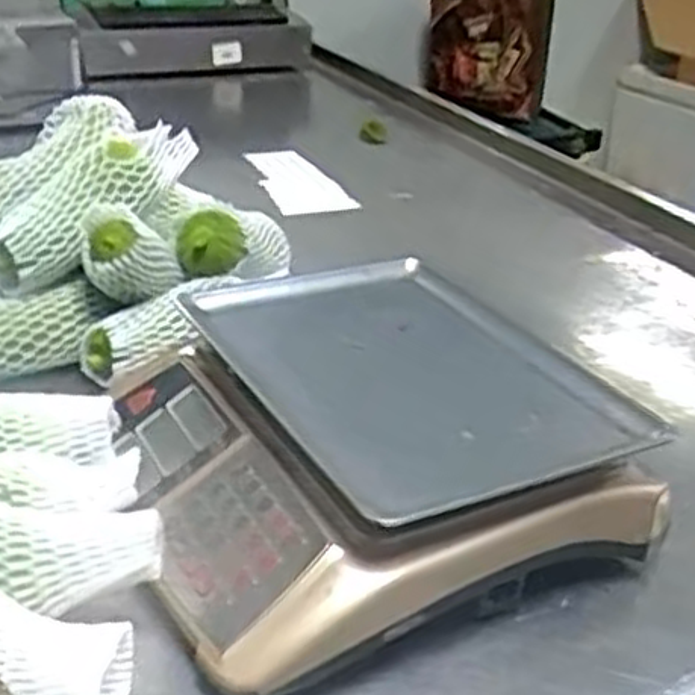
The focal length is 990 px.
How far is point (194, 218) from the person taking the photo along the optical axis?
3.017ft

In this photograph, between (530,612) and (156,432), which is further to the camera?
(156,432)

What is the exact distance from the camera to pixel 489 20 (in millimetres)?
1974

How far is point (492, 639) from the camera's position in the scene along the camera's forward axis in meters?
0.646

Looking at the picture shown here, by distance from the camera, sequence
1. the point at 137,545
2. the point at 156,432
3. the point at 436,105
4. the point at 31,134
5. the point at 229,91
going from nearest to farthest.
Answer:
the point at 137,545, the point at 156,432, the point at 31,134, the point at 436,105, the point at 229,91

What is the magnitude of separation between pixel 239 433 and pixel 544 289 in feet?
1.937

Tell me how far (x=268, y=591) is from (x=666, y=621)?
10.52 inches

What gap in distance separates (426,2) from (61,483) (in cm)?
164.2

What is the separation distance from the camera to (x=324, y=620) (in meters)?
0.576

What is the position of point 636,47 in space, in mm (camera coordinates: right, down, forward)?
(624, -647, 2166)

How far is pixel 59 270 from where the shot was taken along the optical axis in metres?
0.868

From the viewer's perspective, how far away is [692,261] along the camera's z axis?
1.194m

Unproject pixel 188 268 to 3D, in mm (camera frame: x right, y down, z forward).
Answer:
(-150, -74, 933)

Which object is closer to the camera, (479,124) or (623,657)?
(623,657)

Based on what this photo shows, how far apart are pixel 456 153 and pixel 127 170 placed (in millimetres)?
789

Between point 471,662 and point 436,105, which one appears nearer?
point 471,662

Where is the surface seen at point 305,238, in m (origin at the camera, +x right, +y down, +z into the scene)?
(-0.056, -0.144, 1.316)

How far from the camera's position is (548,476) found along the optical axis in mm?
629

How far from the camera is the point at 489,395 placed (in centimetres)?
72.5

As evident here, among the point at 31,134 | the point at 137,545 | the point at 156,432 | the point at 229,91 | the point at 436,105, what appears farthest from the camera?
the point at 229,91

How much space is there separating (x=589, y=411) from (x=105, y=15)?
1.287m

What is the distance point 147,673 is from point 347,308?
0.357m

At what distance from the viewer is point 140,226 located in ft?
2.811
